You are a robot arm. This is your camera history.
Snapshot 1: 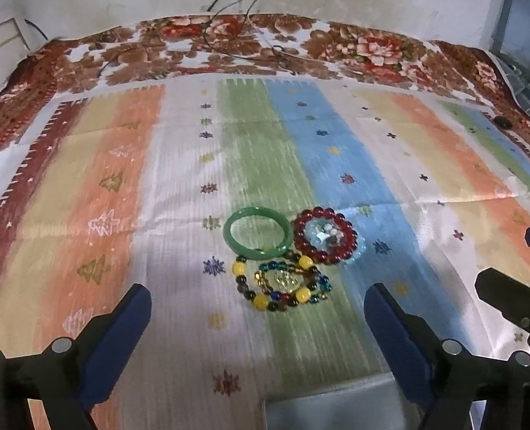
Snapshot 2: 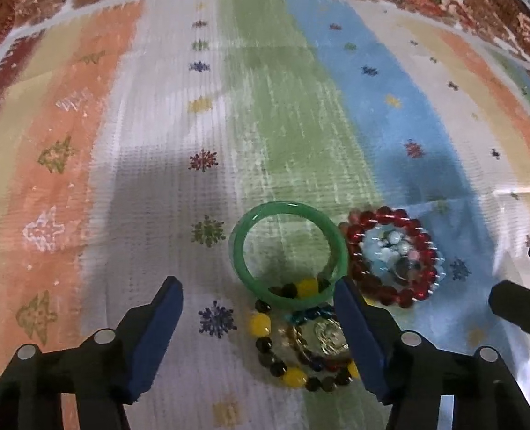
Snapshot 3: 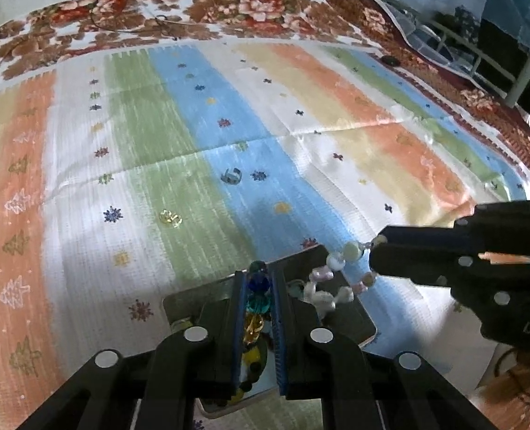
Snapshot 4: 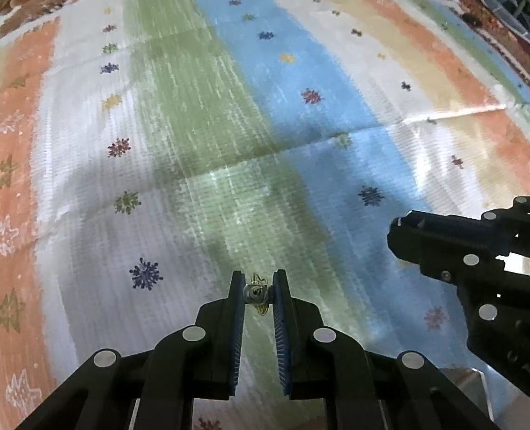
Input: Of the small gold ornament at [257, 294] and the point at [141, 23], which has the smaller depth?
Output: That's the small gold ornament at [257, 294].
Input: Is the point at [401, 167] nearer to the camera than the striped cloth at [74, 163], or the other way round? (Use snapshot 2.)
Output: The striped cloth at [74, 163] is the nearer one.
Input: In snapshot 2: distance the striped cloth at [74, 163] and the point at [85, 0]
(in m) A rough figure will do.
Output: My estimate is 0.43 metres.
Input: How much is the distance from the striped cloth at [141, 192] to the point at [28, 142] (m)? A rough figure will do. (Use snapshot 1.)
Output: Around 0.33 metres.
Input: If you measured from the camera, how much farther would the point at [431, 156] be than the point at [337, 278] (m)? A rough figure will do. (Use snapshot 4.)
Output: By about 0.06 metres.
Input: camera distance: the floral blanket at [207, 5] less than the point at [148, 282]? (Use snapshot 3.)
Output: No
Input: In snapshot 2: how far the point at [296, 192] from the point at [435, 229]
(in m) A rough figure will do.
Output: My estimate is 0.12 metres.
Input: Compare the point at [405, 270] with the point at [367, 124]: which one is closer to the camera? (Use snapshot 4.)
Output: The point at [405, 270] is closest.
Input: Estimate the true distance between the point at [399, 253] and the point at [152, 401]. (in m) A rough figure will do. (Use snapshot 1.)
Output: It comes to 0.29 metres.
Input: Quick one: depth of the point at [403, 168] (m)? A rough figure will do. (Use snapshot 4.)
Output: The point at [403, 168] sits about 0.25 metres away.
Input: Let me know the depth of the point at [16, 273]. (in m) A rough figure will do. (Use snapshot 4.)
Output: About 0.16 metres from the camera.
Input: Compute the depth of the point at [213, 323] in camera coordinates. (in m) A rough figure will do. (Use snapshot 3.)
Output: Looks like 0.09 metres.
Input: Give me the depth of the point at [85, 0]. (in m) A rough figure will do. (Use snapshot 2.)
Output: Maybe 0.34 metres.
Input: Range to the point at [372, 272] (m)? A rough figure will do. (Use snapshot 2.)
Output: That's 0.18 metres.
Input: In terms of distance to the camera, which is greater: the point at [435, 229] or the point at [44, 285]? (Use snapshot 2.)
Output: The more distant is the point at [435, 229].
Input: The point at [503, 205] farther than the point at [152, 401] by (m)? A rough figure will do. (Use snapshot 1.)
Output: Approximately 0.21 metres.
